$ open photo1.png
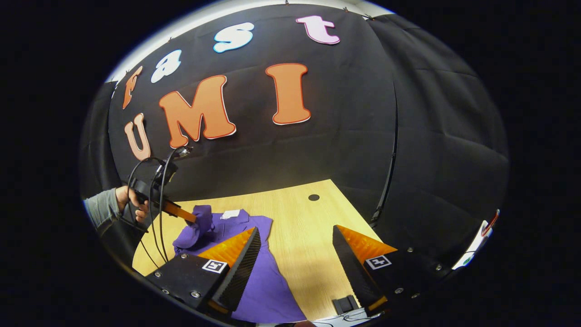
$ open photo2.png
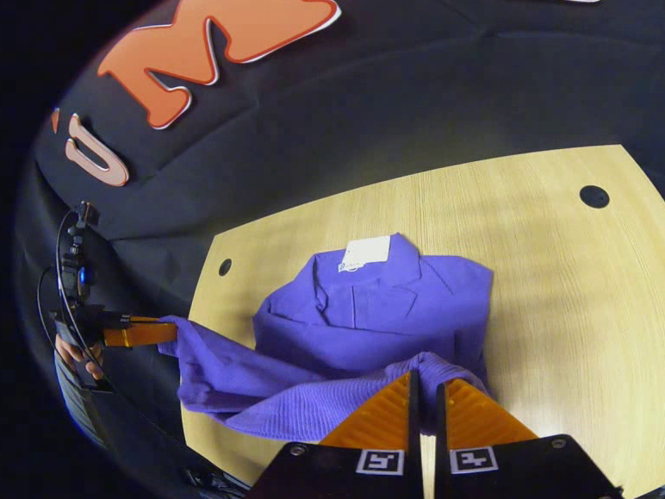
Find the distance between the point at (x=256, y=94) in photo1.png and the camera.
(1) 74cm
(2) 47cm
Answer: (2) 47cm
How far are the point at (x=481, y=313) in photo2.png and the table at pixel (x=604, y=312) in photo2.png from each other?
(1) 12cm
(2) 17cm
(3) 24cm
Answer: (2) 17cm
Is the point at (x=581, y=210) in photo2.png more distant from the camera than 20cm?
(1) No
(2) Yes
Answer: (2) Yes
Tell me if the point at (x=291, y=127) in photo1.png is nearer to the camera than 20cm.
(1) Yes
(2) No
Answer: (2) No
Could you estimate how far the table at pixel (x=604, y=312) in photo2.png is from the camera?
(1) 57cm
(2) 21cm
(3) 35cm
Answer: (2) 21cm
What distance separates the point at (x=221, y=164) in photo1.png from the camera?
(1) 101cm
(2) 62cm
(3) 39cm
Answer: (2) 62cm
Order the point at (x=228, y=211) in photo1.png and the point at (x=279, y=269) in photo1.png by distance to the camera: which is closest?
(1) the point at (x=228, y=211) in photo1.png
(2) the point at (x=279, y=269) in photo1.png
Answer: (2) the point at (x=279, y=269) in photo1.png
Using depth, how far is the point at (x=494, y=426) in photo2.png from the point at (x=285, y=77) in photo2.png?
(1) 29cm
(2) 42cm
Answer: (2) 42cm
